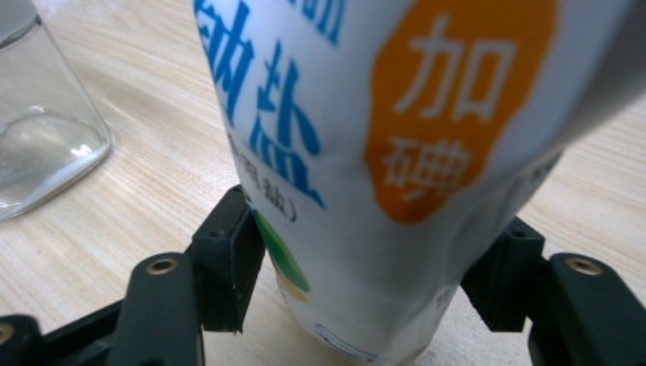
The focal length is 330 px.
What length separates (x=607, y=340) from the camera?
4.9 cm

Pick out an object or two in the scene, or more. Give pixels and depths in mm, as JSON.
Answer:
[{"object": "jar", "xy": [41, 138], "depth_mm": 169}, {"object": "salt bag", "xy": [396, 144], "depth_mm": 40}]

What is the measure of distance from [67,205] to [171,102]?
3.19 inches

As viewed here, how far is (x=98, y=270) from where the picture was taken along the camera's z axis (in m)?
0.132

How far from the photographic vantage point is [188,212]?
0.495 feet

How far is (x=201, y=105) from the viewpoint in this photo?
7.89 inches

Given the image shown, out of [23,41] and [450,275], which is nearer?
[450,275]

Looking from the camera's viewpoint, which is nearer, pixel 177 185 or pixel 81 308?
pixel 81 308

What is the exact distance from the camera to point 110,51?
23.8 cm

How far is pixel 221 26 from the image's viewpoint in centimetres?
4.4

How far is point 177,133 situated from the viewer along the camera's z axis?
18.4cm

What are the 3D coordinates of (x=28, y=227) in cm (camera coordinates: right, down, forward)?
(-12.8, 2.0, 14.3)

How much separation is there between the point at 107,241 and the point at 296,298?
0.105 metres

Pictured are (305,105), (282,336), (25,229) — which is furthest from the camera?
(25,229)

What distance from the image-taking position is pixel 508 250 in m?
0.070

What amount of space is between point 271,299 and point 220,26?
10.6 cm

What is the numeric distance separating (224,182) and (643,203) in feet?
0.676

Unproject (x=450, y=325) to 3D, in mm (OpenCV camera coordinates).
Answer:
(47, 53, 123)
